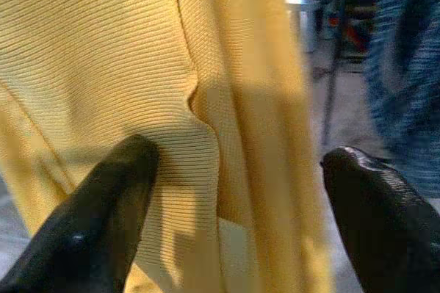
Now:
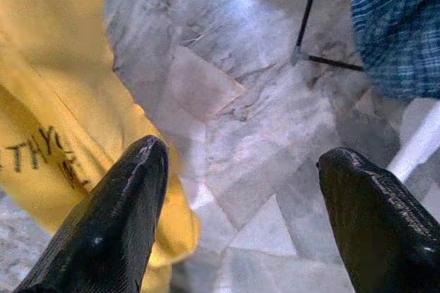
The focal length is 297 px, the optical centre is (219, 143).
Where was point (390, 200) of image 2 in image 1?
on the gripper
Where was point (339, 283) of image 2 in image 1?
out of view
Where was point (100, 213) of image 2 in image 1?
on the gripper
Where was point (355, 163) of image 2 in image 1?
on the gripper
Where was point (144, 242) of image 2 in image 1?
on the gripper
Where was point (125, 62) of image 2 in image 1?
hidden
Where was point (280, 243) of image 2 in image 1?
out of view
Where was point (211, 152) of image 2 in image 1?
hidden
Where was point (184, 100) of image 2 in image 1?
hidden
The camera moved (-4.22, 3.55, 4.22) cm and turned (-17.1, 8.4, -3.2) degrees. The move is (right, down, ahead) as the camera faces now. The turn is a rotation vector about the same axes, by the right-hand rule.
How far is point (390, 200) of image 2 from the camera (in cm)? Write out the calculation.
In image 1: it moves with the camera, so can't triangulate
Depth by eye ~ 6.7 cm
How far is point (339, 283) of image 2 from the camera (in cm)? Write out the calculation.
In image 1: out of view, so can't triangulate
Depth by eye ~ 69.5 cm
